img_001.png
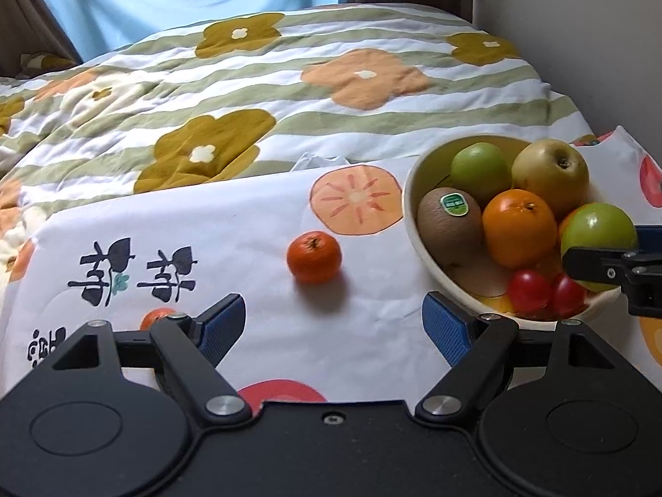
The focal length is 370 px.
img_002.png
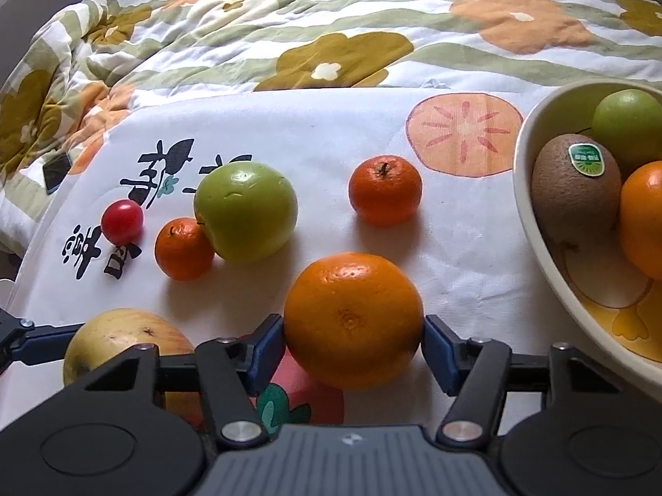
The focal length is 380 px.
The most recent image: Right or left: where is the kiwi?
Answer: right
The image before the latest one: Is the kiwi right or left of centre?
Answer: right
